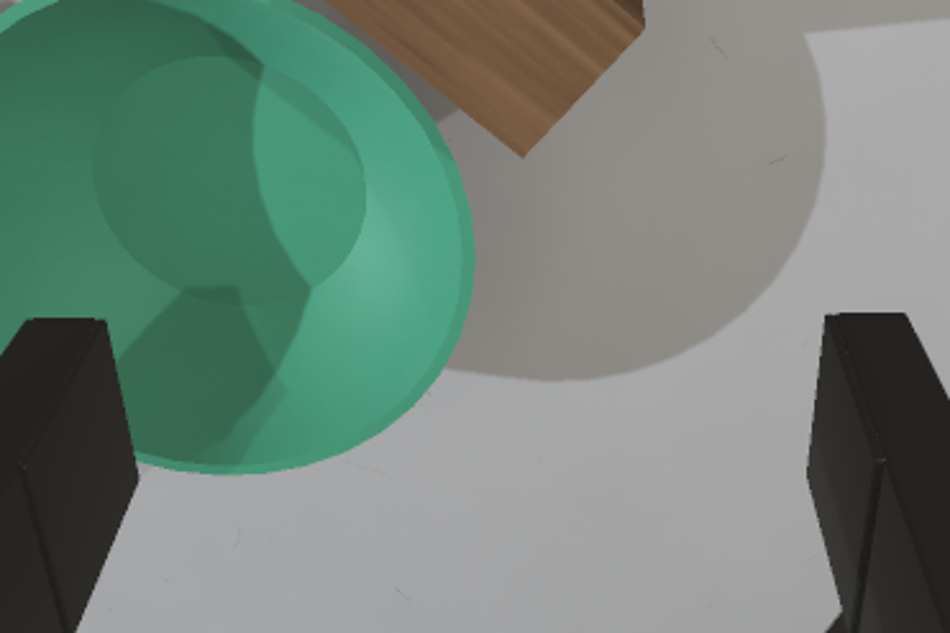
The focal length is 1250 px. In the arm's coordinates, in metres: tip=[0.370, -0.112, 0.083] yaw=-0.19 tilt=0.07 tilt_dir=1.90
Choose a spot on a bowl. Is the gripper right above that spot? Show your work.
Bowl: pixel (198, 213)
Where the gripper would land: (517, 89)
Offset right in the image ≈ -0.084 m
Offset up in the image ≈ -0.054 m
Image right, in the arm's axes = (cos(yaw), sin(yaw)) = (cos(-0.19), sin(-0.19)) = (0.982, -0.189)
Image up, in the arm's axes = (-sin(yaw), cos(yaw)) = (0.189, 0.982)
Move = offset right × image right + offset up × image up = -0.084 × (0.982, -0.189) + (-0.054) × (0.189, 0.982) = (-0.093, -0.037) m
Goal = tip + move = (0.370, -0.112) + (-0.093, -0.037) = (0.277, -0.149) m
Length of the move = √((-0.093)² + (-0.037)²) = 0.100 m
Lined up (within 0.02 m)? 0.100 ≥ 0.02, so no
